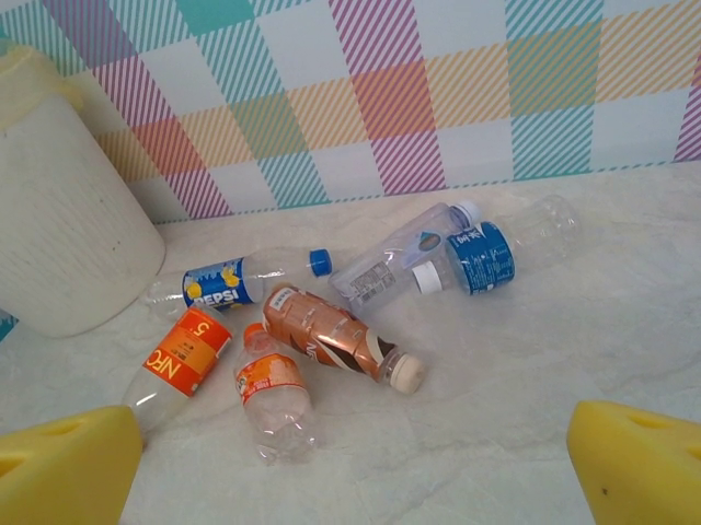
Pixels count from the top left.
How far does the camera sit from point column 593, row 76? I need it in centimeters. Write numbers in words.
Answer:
forty-five centimetres
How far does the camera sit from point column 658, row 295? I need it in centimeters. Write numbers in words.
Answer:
thirty-eight centimetres
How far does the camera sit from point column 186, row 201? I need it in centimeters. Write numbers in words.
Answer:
seventy-two centimetres
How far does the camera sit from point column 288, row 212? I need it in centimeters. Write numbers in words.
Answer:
sixty-five centimetres
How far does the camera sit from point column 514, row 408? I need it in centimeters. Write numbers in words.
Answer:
thirty-five centimetres
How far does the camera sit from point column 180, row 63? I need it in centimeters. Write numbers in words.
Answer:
fifty-four centimetres
